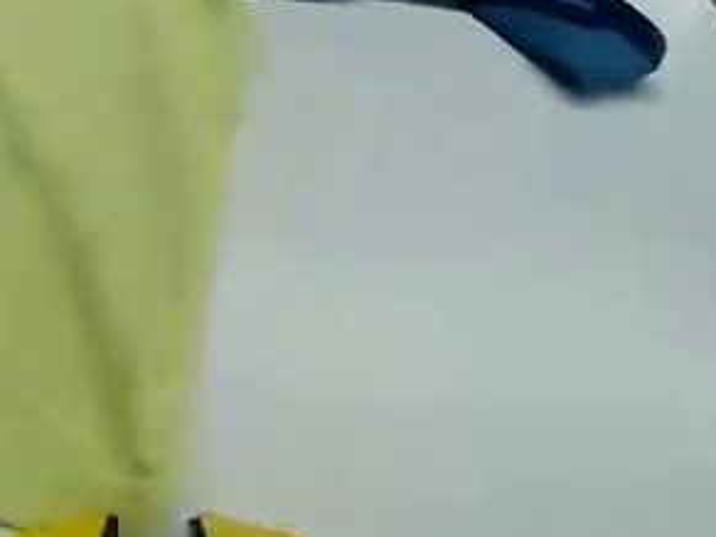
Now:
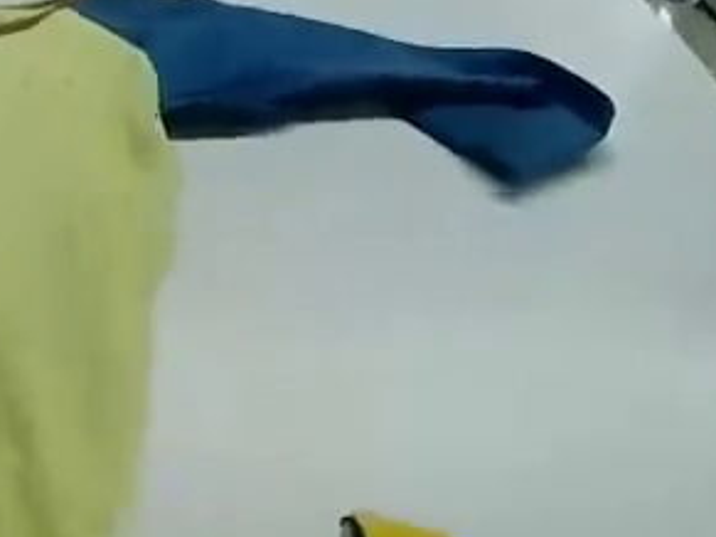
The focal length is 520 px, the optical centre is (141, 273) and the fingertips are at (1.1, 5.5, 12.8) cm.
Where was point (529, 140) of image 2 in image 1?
[588, 54]
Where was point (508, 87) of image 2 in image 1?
[567, 4]
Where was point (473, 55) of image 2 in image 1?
out of view
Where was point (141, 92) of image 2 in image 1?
out of view
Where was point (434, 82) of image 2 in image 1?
out of view
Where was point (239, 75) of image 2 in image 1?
out of view
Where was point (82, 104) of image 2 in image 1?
out of view
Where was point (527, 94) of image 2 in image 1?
[585, 14]
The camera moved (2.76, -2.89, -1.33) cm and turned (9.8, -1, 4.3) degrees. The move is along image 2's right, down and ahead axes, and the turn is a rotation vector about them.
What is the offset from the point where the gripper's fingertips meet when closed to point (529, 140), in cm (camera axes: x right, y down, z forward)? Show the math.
Same point in image 1: (588, 54)
Lens distortion: too large to triangulate
Depth by eye ~ 19.3 cm
Right of the camera ~ 18.6 cm
Down from the camera ~ -6.4 cm
From the fingertips = (right, down, depth) - fingertips = (18.6, -6.4, 19.3) - (1.1, 5.5, 12.8) = (17.5, -11.9, 6.5) cm
Between the fingers? no
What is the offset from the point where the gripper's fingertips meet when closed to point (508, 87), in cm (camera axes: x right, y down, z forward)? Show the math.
Same point in image 1: (567, 4)
Lens distortion: too large to triangulate
Depth by eye ~ 20.8 cm
Right of the camera ~ 19.0 cm
Down from the camera ~ -9.7 cm
From the fingertips = (right, down, depth) - fingertips = (19.0, -9.7, 20.8) - (1.1, 5.5, 12.8) = (17.9, -15.2, 8.0) cm
Between the fingers? no
